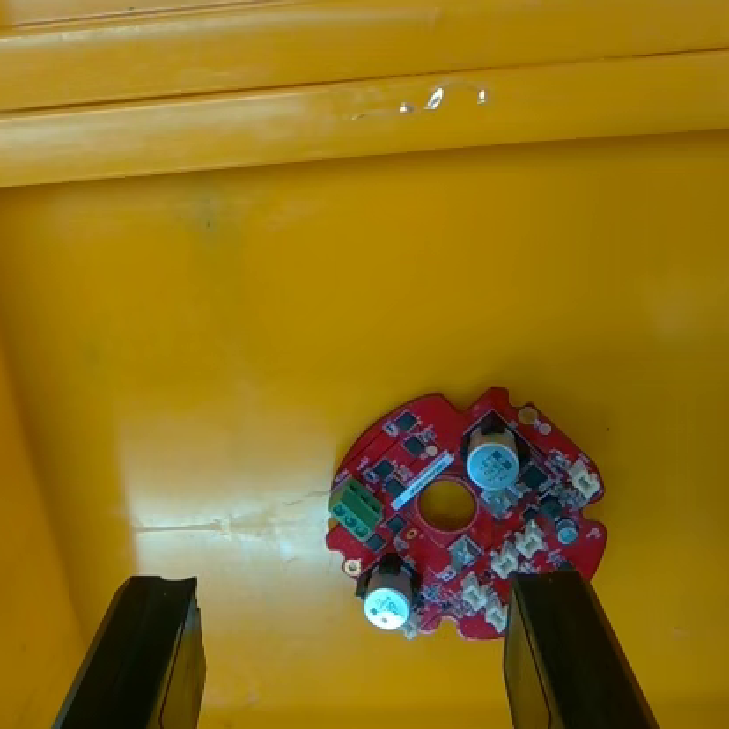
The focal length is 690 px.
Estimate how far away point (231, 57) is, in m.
0.136
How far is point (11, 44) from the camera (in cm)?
13.6
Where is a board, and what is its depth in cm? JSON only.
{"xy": [465, 511], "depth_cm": 23.7}
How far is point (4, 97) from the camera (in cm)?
14.0
